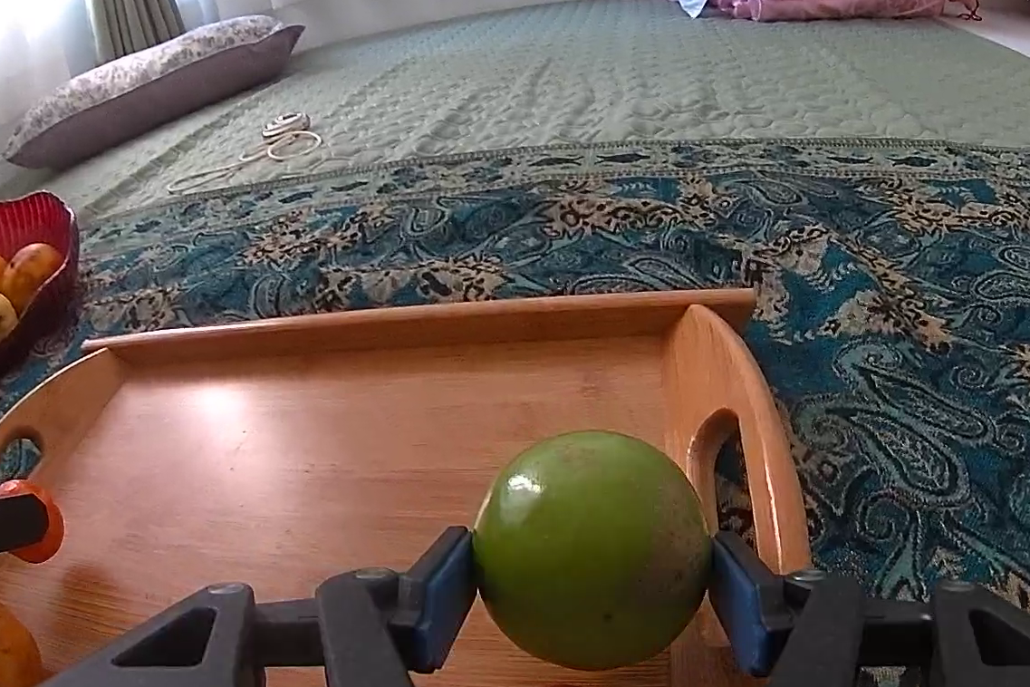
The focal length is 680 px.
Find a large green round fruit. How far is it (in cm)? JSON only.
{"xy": [592, 546], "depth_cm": 11.9}
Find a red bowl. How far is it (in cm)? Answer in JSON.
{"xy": [39, 216], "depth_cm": 44.2}
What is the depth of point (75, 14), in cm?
111.7
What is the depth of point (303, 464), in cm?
25.2
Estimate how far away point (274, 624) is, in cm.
8.5
